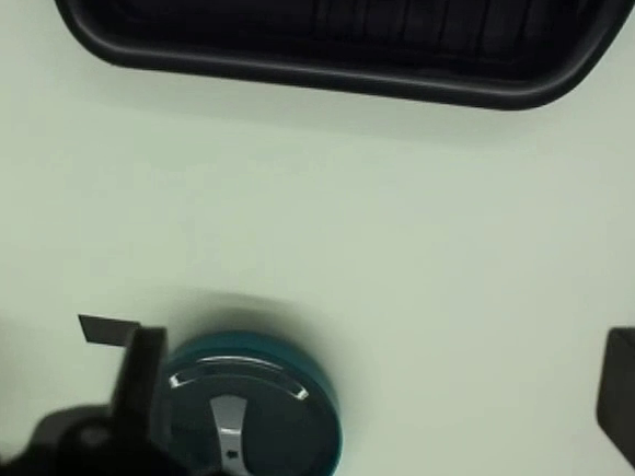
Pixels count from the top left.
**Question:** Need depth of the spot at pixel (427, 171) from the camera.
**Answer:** I'd say 41 centimetres.

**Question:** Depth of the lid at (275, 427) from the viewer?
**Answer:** I'd say 43 centimetres.

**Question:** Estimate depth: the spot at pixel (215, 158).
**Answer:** 41 centimetres or so.

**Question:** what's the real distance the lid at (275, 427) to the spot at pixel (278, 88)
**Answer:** 18 centimetres or so.

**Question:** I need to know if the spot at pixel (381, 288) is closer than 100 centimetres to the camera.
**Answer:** yes

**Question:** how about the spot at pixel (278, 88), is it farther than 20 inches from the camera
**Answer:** no

